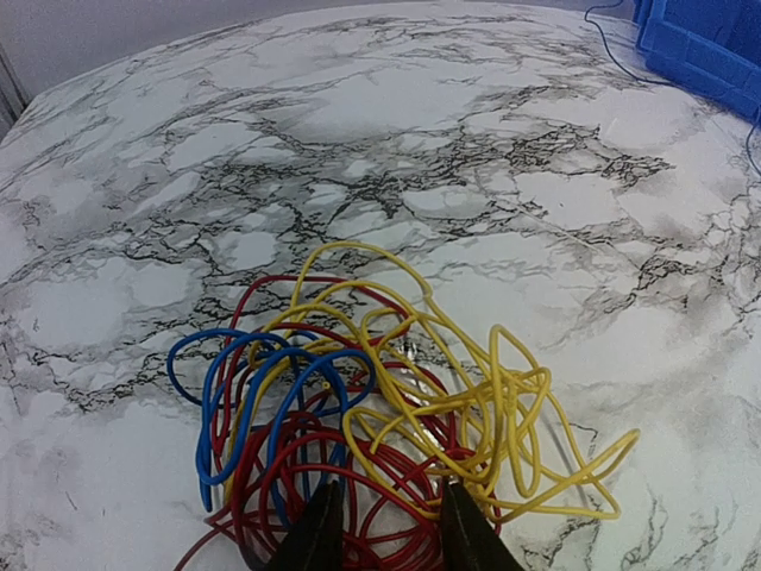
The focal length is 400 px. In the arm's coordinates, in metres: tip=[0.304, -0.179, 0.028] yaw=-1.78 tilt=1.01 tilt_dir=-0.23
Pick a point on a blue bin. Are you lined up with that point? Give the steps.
Blue bin: at (693, 60)
Going straight down, the gripper lands at: (391, 505)
Offset right in the picture ≈ 0.284 m
Offset up in the picture ≈ 0.307 m
Picture right, in the arm's axes = (cos(yaw), sin(yaw)) = (cos(-1.78), sin(-1.78)) = (-0.208, -0.978)
Picture up, in the arm's axes = (-sin(yaw), cos(yaw)) = (0.978, -0.208)
Move = offset right × picture right + offset up × picture up = 0.284 × (-0.208, -0.978) + 0.307 × (0.978, -0.208) = (0.241, -0.342) m
Goal = tip + move = (0.304, -0.179) + (0.241, -0.342) = (0.545, -0.521) m
Distance to move = √(0.241² + (-0.342)²) = 0.418 m
Lined up (within 0.02 m)? 0.418 ≥ 0.02, so no
